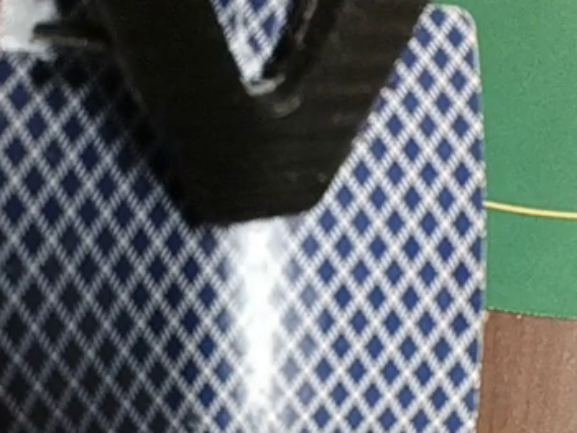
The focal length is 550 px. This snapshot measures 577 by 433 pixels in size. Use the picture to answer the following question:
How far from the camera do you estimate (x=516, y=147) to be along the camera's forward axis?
19.4 cm

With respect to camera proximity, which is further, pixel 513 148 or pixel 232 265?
pixel 513 148

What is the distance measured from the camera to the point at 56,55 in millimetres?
54

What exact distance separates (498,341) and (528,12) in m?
0.128

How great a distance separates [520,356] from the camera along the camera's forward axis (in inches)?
7.30

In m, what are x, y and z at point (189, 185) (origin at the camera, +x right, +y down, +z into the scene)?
(-0.010, -0.003, 0.057)

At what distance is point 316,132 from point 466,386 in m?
0.037

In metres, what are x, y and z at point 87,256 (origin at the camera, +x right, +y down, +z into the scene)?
(-0.021, 0.004, 0.056)

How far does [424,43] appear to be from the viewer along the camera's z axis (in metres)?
0.066

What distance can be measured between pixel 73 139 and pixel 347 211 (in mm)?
32

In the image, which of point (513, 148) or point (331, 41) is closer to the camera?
point (331, 41)

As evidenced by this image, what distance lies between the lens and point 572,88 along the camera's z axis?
190 mm

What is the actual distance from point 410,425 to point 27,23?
6.4 cm

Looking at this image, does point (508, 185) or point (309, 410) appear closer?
point (309, 410)

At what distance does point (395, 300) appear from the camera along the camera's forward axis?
0.065 meters

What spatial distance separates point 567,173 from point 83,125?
18.2 cm

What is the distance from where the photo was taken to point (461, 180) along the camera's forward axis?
0.221ft

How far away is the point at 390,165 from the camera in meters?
0.065

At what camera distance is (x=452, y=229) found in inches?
2.63

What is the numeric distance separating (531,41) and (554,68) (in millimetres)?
14

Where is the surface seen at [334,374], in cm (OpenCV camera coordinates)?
(0.6, 1.8, 6.3)
